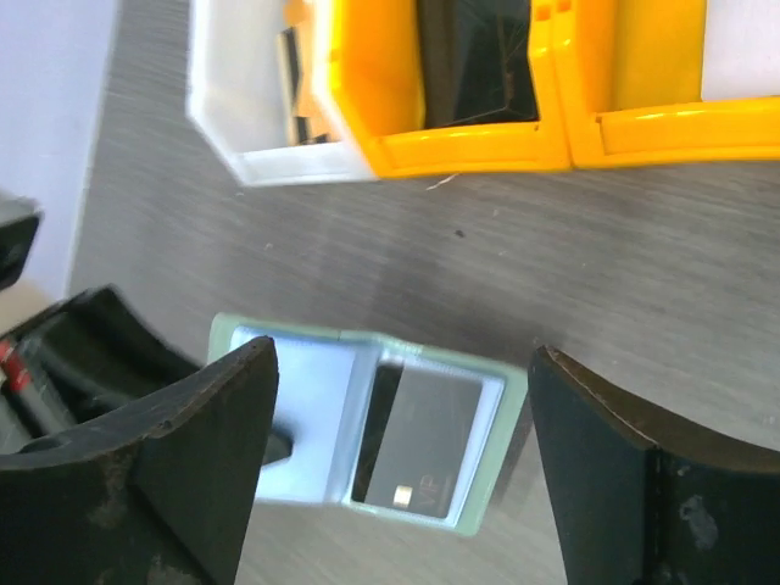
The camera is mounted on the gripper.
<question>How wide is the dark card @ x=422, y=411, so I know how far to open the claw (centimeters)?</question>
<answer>It measures about 5.1 centimeters.</answer>
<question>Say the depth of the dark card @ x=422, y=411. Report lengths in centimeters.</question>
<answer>About 25.9 centimeters.</answer>
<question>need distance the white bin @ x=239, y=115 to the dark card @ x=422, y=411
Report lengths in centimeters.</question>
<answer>Around 24.5 centimeters, point to point.</answer>
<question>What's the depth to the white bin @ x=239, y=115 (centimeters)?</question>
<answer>The camera is 36.5 centimeters from the white bin @ x=239, y=115.</answer>
